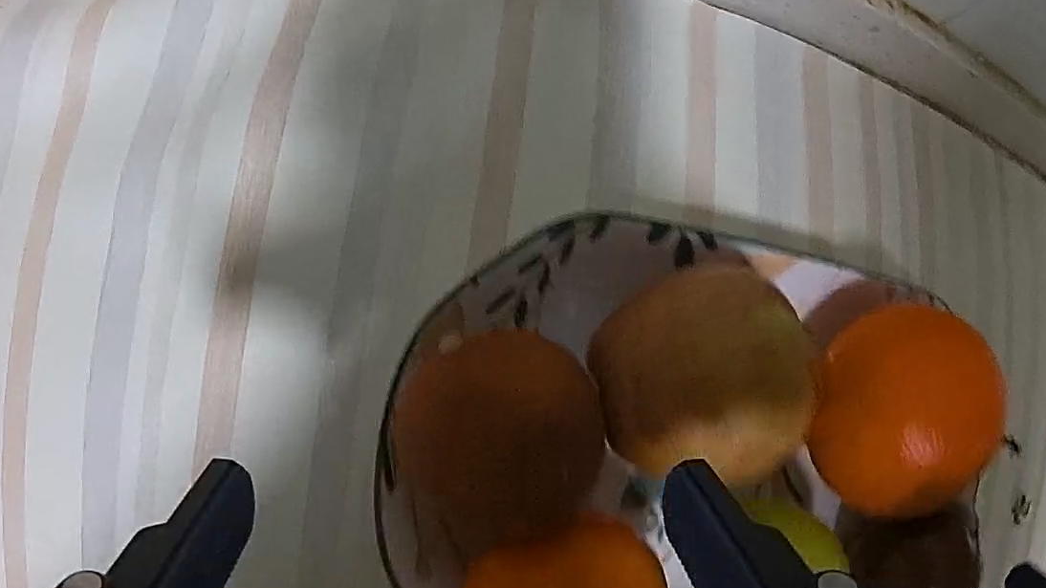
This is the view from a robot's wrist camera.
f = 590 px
If an outpainting tool extended the scene outward past the dark reddish fruit at pixel [494, 439], away from the red-yellow apple, which border would grow, right or left?
left
With image x growing to the right, if the target is the large orange at pixel [905, 410] and the gripper is at the red-yellow apple, is the error (target x minus gripper x) positive or negative?
positive
Turn this picture through a half turn: is the large orange at pixel [905, 410] then on the right or left of it?
left
